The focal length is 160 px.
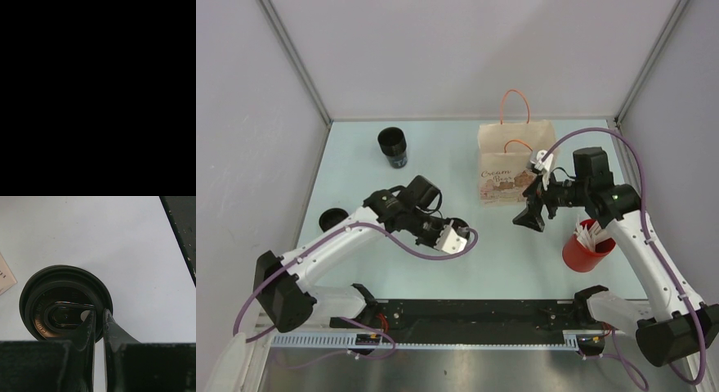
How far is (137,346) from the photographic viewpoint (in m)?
0.034

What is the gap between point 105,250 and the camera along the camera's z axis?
274 mm

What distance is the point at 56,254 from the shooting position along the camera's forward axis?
29.9 centimetres

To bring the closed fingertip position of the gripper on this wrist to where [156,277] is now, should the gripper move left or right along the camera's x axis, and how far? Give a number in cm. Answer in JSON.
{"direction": "right", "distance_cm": 9.5}

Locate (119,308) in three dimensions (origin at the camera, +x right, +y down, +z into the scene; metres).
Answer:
(0.039, 0.027, 0.289)

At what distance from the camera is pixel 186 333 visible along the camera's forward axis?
267mm

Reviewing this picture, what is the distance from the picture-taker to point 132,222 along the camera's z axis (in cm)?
25.5

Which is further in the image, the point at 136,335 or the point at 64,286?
the point at 136,335

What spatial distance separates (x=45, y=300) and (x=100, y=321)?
0.061 m

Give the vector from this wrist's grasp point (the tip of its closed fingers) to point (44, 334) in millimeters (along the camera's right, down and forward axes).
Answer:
(-53, 21, 6)

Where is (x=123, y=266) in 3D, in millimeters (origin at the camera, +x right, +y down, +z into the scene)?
(43, -46, 272)

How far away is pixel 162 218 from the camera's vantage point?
9.53 inches

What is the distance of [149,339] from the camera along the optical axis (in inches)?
11.28

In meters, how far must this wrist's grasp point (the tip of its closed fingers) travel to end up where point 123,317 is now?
0.150

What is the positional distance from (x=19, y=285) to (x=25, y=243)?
0.283 ft

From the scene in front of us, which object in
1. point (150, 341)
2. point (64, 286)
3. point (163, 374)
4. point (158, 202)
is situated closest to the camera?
point (163, 374)

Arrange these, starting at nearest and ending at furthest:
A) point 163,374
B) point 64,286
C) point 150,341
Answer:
point 163,374, point 64,286, point 150,341

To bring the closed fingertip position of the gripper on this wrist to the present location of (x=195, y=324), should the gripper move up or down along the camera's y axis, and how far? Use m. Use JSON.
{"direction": "down", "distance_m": 0.033}

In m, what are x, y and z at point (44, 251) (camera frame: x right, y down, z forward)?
(-0.101, -0.081, 0.304)

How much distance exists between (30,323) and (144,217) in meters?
0.224

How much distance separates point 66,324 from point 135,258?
0.554ft

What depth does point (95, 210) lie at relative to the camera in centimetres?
26.5

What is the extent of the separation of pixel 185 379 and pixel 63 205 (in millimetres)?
309

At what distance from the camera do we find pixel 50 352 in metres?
0.033

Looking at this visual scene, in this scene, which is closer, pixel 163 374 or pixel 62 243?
pixel 163 374

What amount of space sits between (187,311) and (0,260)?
0.362 m

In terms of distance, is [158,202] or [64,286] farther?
[158,202]
